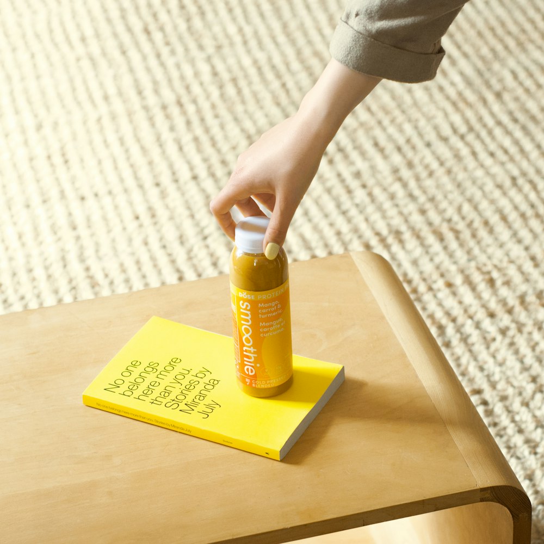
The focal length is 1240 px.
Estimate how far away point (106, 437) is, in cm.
107.2
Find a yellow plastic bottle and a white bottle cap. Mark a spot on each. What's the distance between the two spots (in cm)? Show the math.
Yellow plastic bottle: at (259, 312), depth ≈ 104.6 cm
White bottle cap: at (251, 234), depth ≈ 102.5 cm
Gap in the image plane ≈ 6.6 cm
Depth gap = 104.6 − 102.5 = 2.1 cm
Total distance = √(gap in the image plane² + depth gap²) = √(6.6² + 2.1²) = 6.9 cm
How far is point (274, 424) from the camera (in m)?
1.06
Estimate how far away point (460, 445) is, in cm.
104.8
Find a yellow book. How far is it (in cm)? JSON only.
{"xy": [207, 389], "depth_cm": 111.1}
